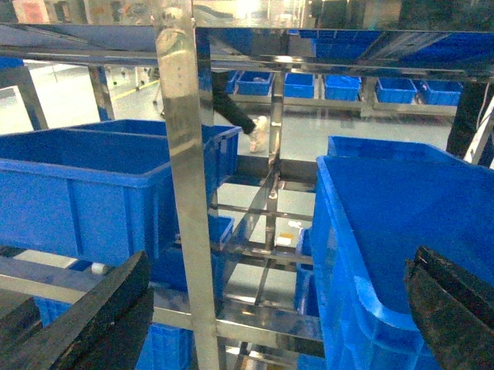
My fingers reach the blue tray at column 369, row 331 once I move 8.3 cm to the right, 15.0 cm down and 8.0 cm forward.
